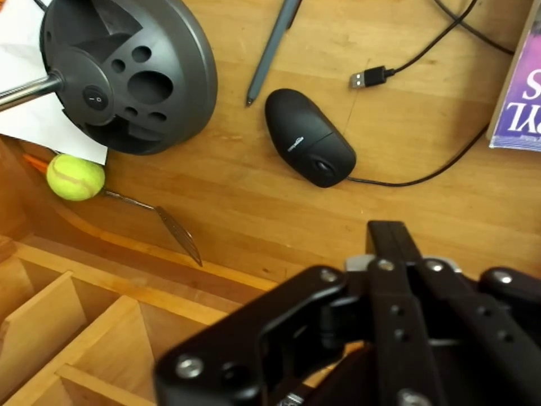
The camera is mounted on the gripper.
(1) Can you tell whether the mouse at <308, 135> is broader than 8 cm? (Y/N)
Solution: N.
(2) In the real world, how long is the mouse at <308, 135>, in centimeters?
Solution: 10.6
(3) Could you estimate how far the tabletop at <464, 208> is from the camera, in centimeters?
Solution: 39.2
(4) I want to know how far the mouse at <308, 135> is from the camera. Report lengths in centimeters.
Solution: 38.0
